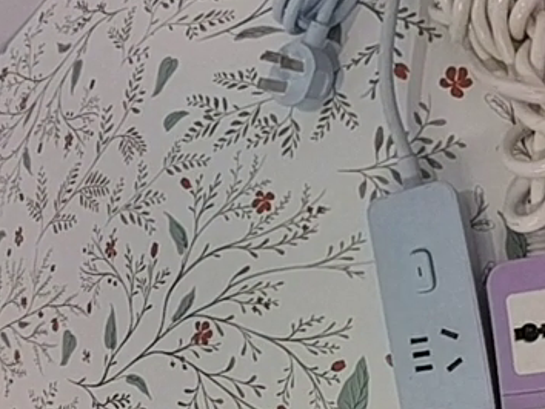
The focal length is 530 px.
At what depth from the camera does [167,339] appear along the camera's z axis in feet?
1.100

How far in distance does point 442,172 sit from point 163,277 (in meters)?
0.192

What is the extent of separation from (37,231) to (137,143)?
0.143 meters

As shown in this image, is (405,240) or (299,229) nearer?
(405,240)

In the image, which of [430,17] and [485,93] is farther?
[430,17]

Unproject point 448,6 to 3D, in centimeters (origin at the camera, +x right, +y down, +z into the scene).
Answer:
(7.9, -9.3, 22.3)

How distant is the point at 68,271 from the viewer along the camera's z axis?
15.91 inches

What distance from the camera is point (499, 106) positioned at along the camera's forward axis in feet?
0.780

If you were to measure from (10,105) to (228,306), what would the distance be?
0.355 meters

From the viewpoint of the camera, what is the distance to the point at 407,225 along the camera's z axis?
22.8 centimetres

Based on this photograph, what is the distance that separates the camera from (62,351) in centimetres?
40.1

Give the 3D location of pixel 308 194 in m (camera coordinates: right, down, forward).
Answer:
(0.020, -0.005, 0.290)

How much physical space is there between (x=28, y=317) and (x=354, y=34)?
361 millimetres

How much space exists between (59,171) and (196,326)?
20.1 centimetres

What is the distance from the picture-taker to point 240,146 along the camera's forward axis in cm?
32.1

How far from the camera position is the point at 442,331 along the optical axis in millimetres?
212

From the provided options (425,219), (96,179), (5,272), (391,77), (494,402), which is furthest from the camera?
(5,272)

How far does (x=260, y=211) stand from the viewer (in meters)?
0.306

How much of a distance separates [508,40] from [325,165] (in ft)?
0.393

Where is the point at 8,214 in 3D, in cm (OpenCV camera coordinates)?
(-25.9, 0.5, 47.2)

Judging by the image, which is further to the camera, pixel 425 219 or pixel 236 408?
pixel 236 408

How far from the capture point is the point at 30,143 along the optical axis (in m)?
0.464

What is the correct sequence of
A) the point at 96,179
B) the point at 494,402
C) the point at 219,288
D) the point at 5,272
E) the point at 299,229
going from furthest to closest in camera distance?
the point at 5,272 → the point at 96,179 → the point at 219,288 → the point at 299,229 → the point at 494,402
